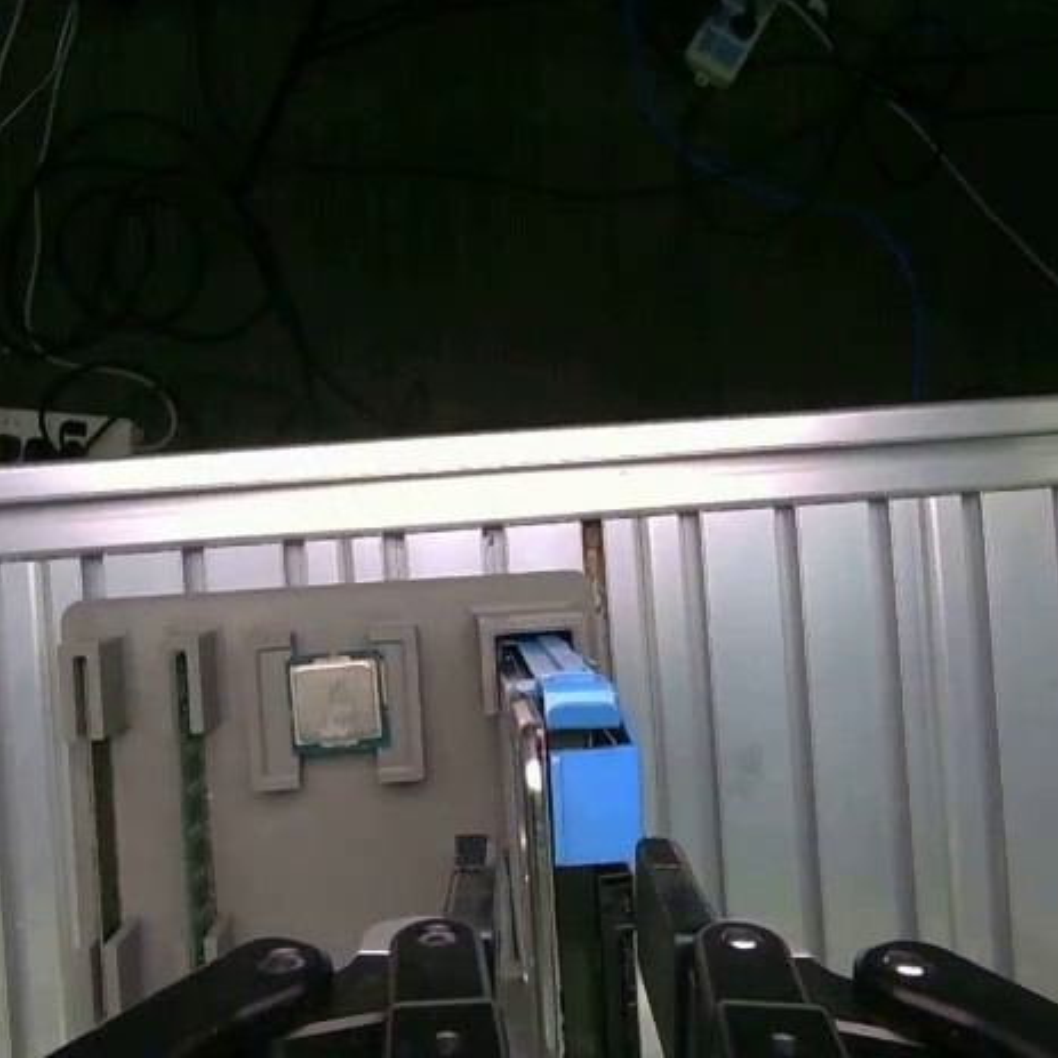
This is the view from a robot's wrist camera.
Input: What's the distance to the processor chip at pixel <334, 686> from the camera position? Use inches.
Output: 13.4
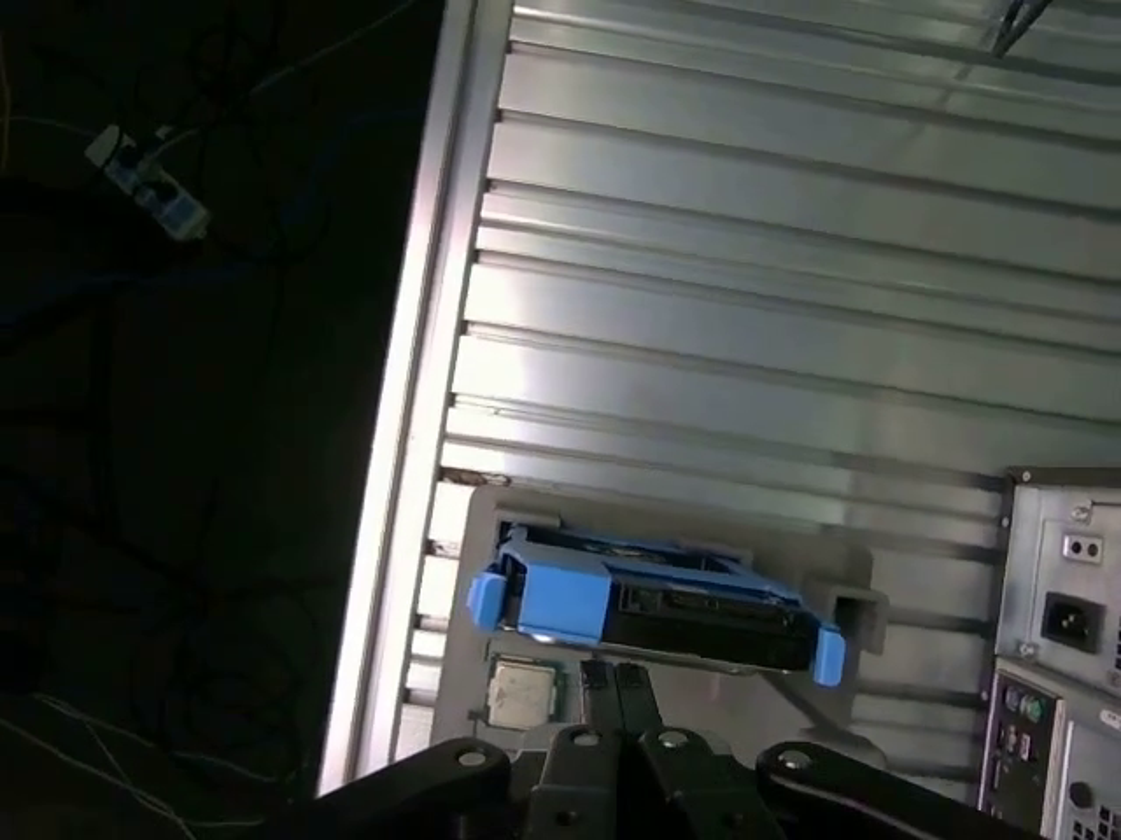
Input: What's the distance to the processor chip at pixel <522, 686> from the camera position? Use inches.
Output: 13.7
